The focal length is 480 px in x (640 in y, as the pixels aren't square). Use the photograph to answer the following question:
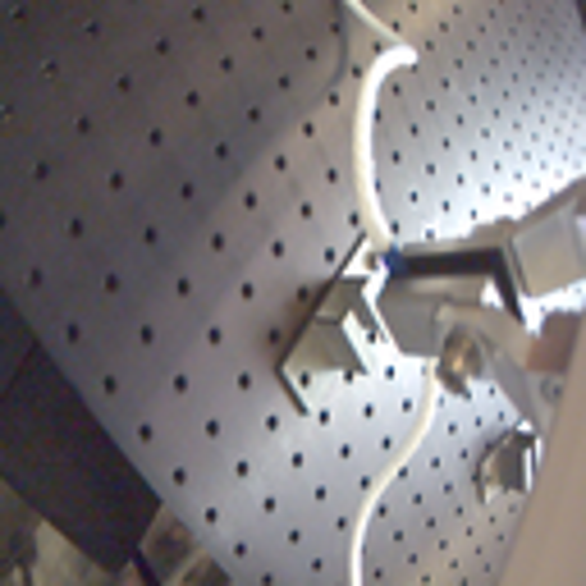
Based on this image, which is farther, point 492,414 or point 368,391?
point 492,414

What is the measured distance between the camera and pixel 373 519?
11.70 inches

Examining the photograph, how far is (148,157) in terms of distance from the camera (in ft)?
0.695

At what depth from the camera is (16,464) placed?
1.043 feet

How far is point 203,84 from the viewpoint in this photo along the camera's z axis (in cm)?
22.6

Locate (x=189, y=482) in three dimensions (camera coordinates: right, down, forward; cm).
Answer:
(-5.3, 6.9, 22.6)

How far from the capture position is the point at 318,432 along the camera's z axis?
0.887ft

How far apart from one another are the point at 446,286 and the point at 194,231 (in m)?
0.140

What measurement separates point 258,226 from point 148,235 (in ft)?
0.184

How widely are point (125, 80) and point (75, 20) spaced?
0.037 meters

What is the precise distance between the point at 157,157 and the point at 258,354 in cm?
9.0

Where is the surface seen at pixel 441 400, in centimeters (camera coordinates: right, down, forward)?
(10.4, 5.7, 33.5)

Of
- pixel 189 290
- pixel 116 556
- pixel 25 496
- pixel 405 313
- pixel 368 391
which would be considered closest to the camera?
pixel 405 313

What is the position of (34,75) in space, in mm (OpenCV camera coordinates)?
(-114, -72, 180)

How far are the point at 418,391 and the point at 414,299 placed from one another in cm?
20.8

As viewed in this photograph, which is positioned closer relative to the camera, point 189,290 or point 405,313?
point 405,313

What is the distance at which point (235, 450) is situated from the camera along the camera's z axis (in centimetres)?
24.1

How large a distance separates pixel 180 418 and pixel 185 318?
0.036 meters

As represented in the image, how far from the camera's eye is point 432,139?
0.322 m

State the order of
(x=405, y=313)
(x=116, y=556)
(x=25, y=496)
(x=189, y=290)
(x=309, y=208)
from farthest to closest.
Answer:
(x=116, y=556) > (x=25, y=496) > (x=309, y=208) > (x=189, y=290) > (x=405, y=313)

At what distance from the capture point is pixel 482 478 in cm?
36.3

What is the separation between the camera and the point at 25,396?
0.324 metres
